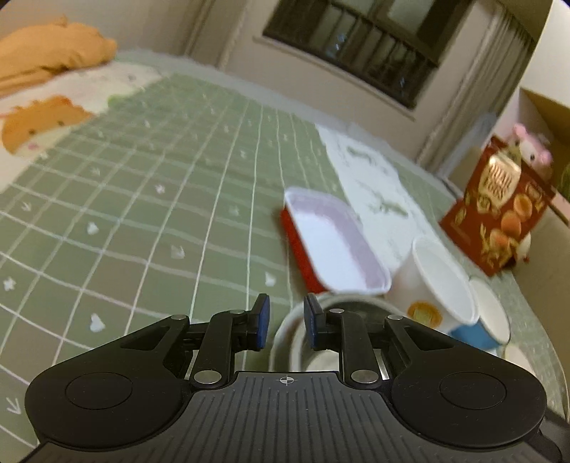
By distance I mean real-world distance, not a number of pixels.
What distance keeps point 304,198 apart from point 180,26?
177.0 centimetres

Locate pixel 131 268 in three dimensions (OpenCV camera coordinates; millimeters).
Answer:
(-142, 28, 208)

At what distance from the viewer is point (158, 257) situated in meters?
0.231

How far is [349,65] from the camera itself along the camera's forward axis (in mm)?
1708

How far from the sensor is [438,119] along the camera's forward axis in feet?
5.884

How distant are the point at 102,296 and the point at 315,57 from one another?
6.759ft

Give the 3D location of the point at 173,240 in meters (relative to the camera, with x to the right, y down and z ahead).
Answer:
(-0.119, 0.004, 0.254)

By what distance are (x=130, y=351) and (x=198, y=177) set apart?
1.055ft

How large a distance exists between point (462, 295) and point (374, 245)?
168 millimetres

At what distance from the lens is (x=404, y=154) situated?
6.728 ft

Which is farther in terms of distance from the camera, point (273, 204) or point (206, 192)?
point (273, 204)

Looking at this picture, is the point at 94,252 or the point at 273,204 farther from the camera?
the point at 273,204

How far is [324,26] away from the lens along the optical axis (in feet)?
4.931

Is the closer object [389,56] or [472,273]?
[472,273]

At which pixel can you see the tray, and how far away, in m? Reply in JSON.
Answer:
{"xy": [335, 242], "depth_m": 0.376}

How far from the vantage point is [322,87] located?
1818 millimetres

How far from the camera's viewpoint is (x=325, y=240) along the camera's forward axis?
0.370m

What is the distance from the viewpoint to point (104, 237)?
0.703 feet
